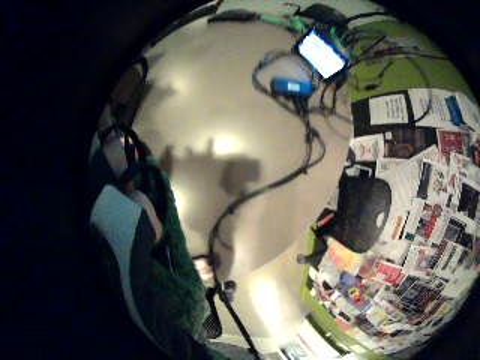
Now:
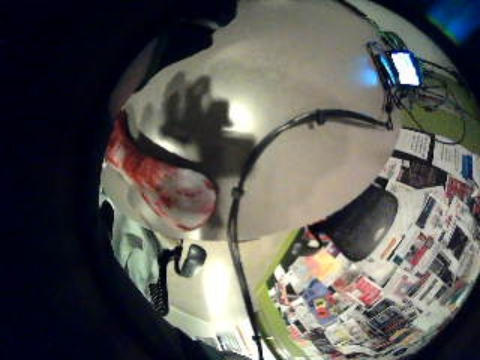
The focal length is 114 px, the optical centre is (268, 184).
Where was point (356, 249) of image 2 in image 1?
[363, 240]
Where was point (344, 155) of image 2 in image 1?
[269, 221]
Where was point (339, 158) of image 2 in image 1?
[265, 224]
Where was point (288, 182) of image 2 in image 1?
[237, 251]
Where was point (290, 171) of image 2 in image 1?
[235, 247]
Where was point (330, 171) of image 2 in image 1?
[263, 234]
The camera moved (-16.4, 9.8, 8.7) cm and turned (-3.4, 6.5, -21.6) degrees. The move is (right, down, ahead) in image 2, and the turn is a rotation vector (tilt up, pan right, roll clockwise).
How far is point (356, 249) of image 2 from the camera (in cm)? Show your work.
Same point in image 1: (363, 240)
Lens distortion: too large to triangulate
Depth ≈ 48.5 cm
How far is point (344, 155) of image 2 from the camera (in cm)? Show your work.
Same point in image 1: (269, 221)
Lens distortion: too large to triangulate
Depth ≈ 14.6 cm
